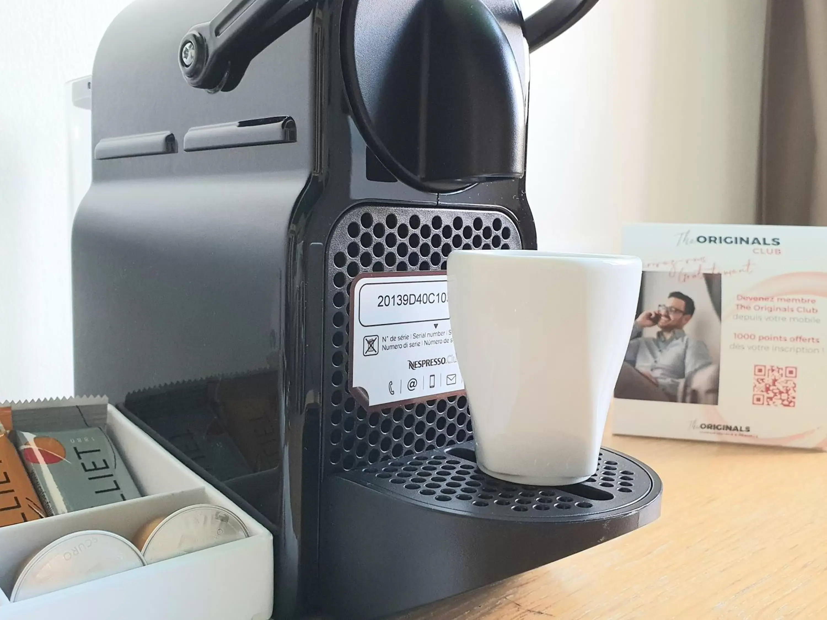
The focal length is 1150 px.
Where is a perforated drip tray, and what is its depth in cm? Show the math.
Position in the image: (504, 496)
Opposite edges: (340, 474), (657, 491)
Span in the image = √((657 − 340)² + (491 − 474)²) = 317 px
True span ≈ 9.8 cm
Depth = focal length × true span ÷ span in the image = 1150 × 9.8 ÷ 317 = 35.6 cm
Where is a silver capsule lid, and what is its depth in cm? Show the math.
Position in the image: (76, 563)
Opposite edges: (15, 583), (134, 545)
Span in the image = √((134 − 15)² + (583 − 545)²) = 125 px
True span ≈ 3.5 cm
Depth = focal length × true span ÷ span in the image = 1150 × 3.5 ÷ 125 = 32.2 cm
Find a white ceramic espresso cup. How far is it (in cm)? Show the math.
Position in the image: (541, 355)
Opposite edges: (536, 483), (544, 253)
Span in the image = √((544 − 536)² + (483 − 253)²) = 230 px
True span ≈ 6.9 cm
Depth = focal length × true span ÷ span in the image = 1150 × 6.9 ÷ 230 = 34.5 cm
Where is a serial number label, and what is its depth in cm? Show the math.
Position in the image: (401, 340)
Opposite edges: (399, 274), (404, 401)
Span in the image = √((404 − 399)² + (401 − 274)²) = 127 px
True span ≈ 4.2 cm
Depth = focal length × true span ÷ span in the image = 1150 × 4.2 ÷ 127 = 38.0 cm
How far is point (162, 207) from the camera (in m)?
0.41
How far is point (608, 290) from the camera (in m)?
0.34
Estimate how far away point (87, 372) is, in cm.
46.2
